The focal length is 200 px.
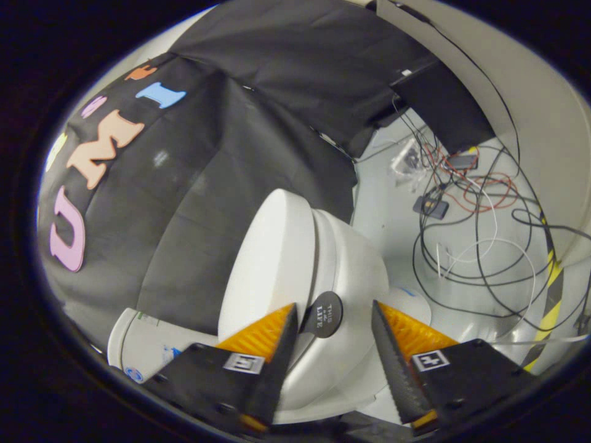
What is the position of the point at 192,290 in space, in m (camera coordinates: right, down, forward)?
(-0.378, 0.264, 0.609)

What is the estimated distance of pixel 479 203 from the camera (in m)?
0.340

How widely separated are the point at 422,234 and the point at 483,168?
29.3 centimetres

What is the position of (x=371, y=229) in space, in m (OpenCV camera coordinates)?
(0.285, 0.032, 0.722)

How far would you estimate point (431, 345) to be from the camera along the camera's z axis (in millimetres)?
67

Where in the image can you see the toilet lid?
(269, 264)

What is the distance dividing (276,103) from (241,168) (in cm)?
47.1

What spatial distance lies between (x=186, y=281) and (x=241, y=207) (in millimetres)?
379

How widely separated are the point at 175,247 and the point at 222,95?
85.4 cm

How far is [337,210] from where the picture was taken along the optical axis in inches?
36.85

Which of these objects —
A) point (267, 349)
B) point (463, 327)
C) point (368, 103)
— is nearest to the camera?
point (267, 349)

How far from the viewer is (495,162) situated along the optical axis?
0.312m

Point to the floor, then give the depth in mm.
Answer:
[389,227], 635 mm

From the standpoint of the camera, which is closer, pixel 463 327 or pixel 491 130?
pixel 463 327

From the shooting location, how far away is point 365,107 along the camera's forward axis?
0.863m

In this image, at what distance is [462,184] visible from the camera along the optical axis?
40.8 centimetres

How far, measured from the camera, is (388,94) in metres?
0.753

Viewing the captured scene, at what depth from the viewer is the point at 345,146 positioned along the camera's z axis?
1045 mm

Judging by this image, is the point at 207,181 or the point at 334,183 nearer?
the point at 207,181
